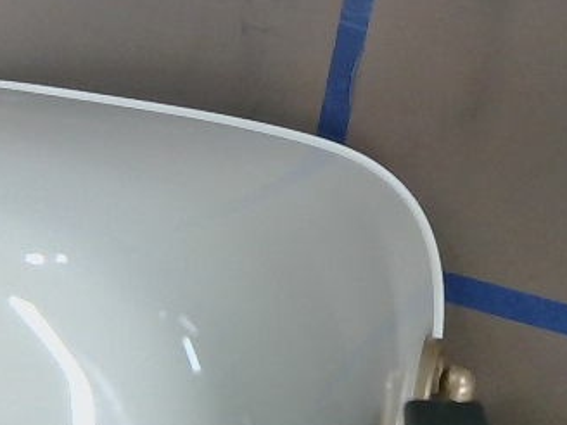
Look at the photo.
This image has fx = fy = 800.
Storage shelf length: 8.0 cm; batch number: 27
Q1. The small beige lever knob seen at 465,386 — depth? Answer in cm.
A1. 25.7

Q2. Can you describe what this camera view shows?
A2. A glossy white object with a rounded corner and a pale rim fills much of the view, with bright reflections on its surface. It is over a brownish-grey surface marked with strips of blue tape. Near the bottom right there is a small beige or gold part beside something dark.

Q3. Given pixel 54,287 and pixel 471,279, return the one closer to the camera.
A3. pixel 54,287

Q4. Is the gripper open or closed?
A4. It's not possible to tell, because the gripper's fingers can't be clearly made out in this photo.

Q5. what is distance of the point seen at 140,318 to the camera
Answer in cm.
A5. 13.5

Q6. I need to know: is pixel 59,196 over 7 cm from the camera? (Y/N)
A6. Y

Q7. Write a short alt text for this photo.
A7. Close-up of a shiny white object with a rounded corner over a brownish surface with blue tape.

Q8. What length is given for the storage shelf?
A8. 8.0 cm

